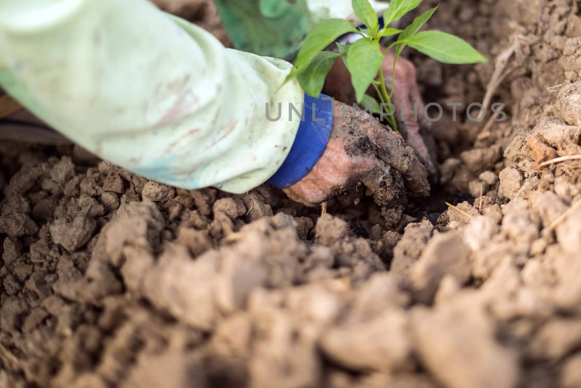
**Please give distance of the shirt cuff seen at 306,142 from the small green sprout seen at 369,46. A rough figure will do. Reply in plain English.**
Close to 8 centimetres.

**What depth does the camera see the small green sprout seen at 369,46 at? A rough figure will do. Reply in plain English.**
I'd say 52 centimetres.

